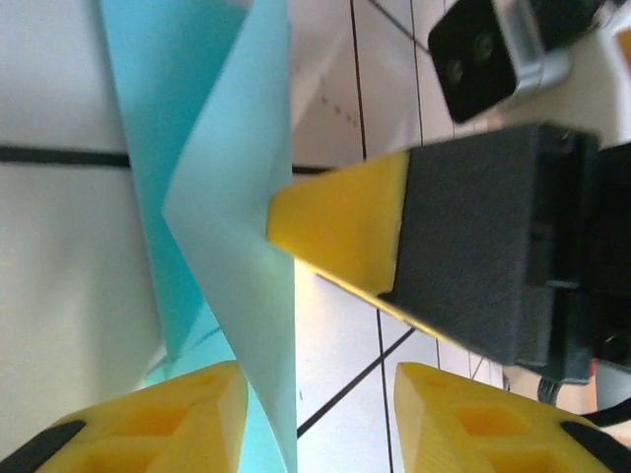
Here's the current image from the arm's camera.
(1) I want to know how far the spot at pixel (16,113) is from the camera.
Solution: It's 76 millimeters away.
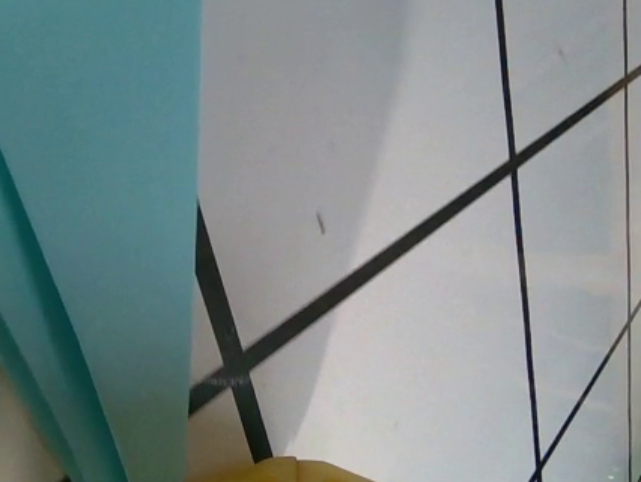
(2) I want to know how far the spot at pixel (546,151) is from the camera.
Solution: It's 173 millimeters away.
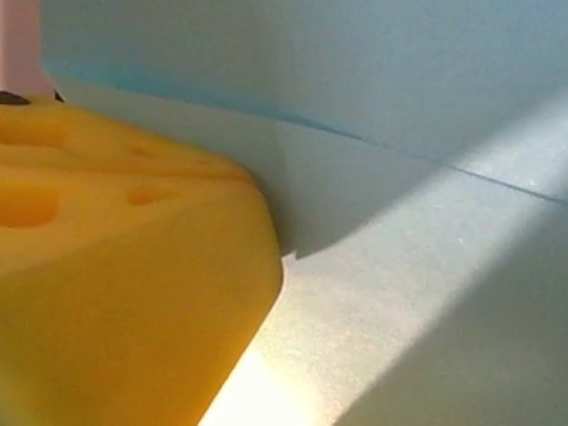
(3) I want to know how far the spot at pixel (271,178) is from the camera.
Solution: It's 83 millimeters away.
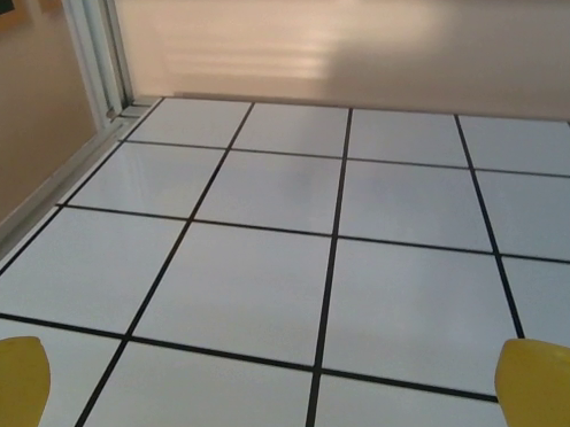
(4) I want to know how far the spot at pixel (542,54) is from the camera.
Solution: It's 427 millimeters away.
